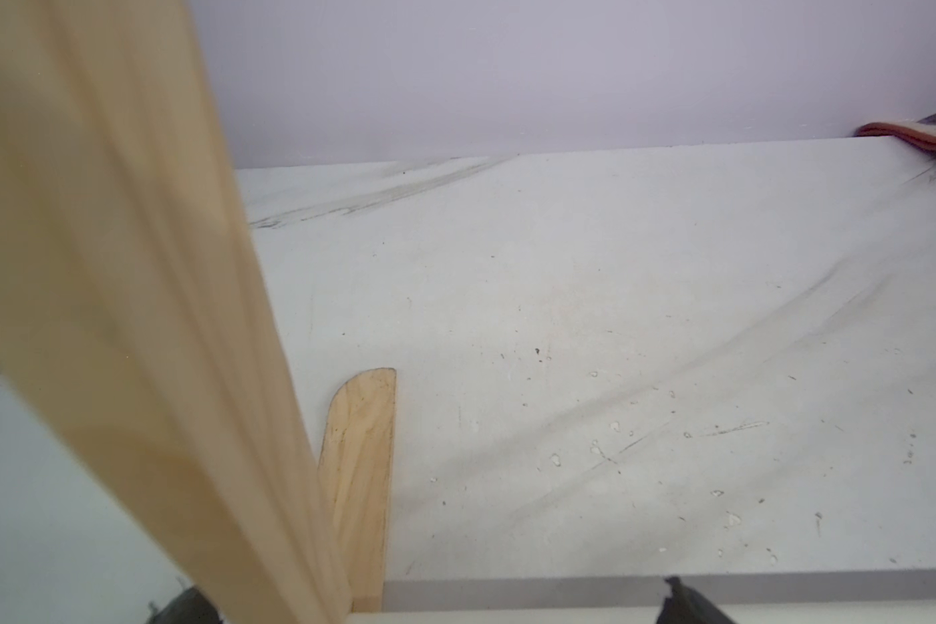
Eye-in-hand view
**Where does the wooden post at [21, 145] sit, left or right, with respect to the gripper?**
left

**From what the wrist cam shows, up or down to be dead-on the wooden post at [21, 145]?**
up

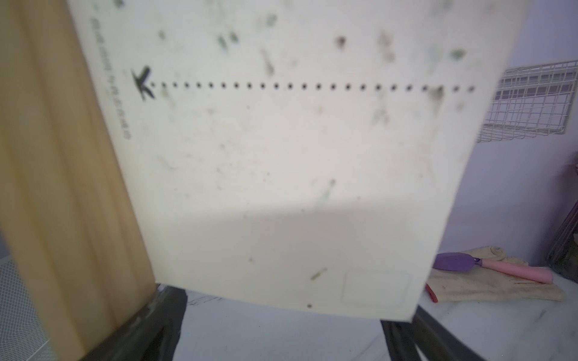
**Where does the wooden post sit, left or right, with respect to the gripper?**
left

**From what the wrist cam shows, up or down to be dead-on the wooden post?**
up

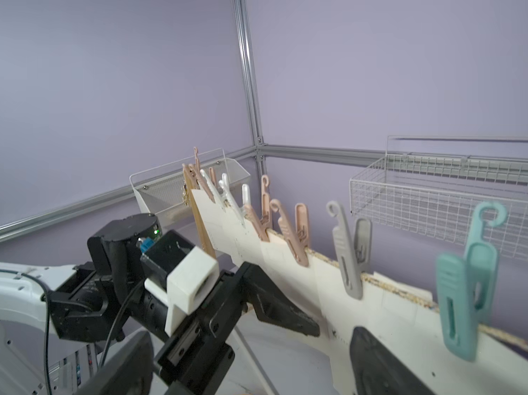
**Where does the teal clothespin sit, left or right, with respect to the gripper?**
right

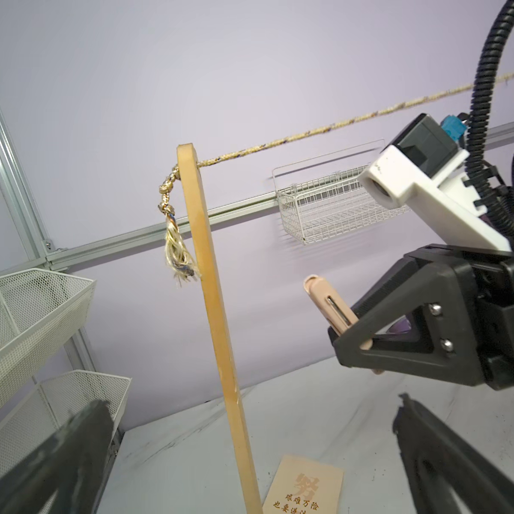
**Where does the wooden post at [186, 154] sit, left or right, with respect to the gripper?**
left

